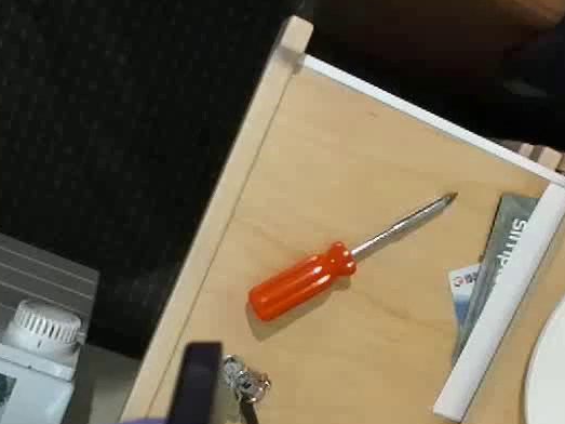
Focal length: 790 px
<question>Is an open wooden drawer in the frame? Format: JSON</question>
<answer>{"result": true}</answer>
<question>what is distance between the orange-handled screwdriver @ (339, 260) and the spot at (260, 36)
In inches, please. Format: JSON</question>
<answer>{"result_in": 29.6}</answer>
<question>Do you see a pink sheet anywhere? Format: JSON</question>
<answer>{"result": false}</answer>
